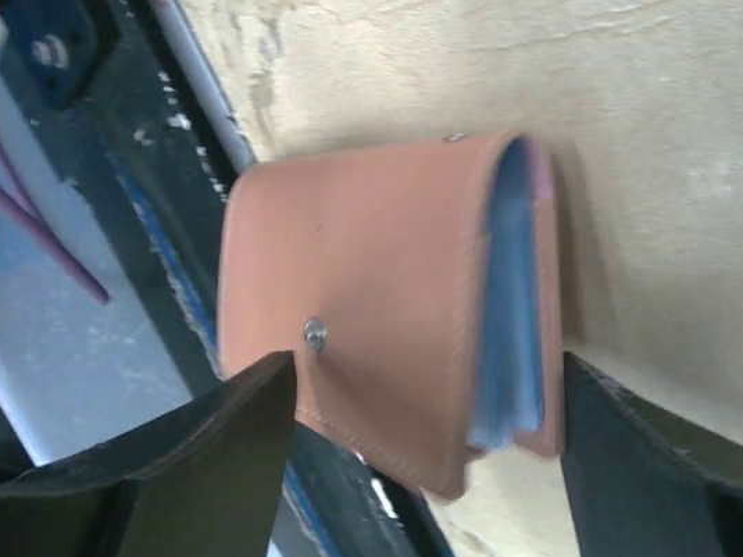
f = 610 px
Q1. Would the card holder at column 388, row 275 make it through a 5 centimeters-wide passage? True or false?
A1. false

